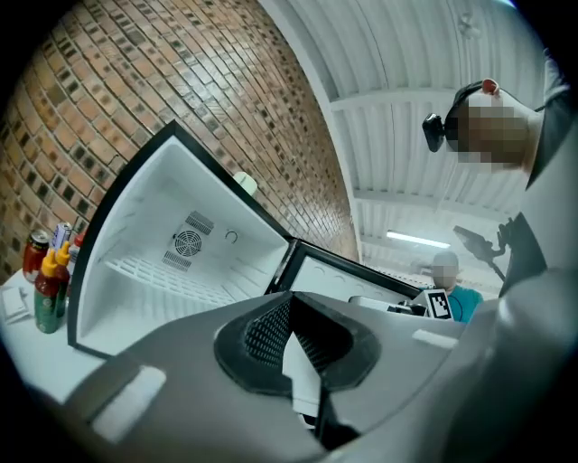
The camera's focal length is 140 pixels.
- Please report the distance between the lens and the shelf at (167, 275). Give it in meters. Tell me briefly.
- The depth at the shelf at (167, 275) is 0.32 m.
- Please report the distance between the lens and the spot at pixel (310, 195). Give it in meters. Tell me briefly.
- The depth at the spot at pixel (310, 195) is 1.10 m.
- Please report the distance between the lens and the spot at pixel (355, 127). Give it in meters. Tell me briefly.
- The depth at the spot at pixel (355, 127) is 1.32 m.
